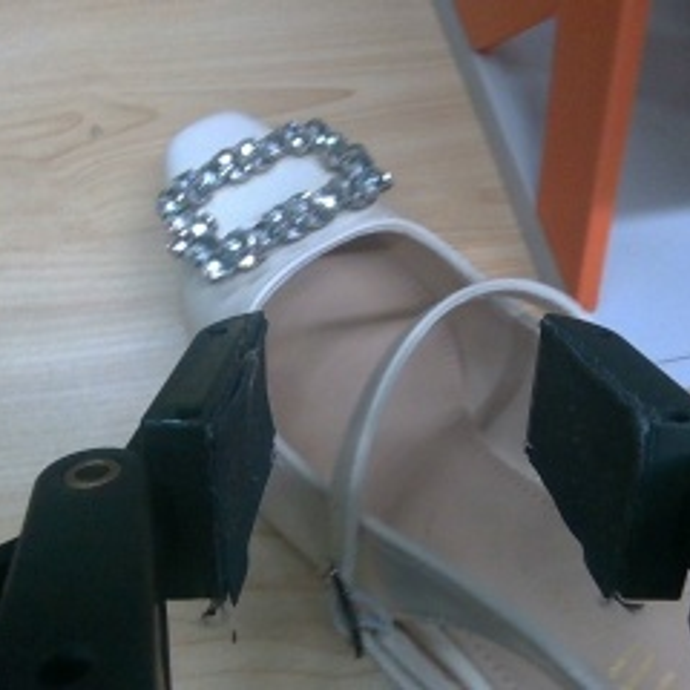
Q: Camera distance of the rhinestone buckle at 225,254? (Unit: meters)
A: 0.156 m
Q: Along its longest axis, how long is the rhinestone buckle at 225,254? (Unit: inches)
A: 2.3 in
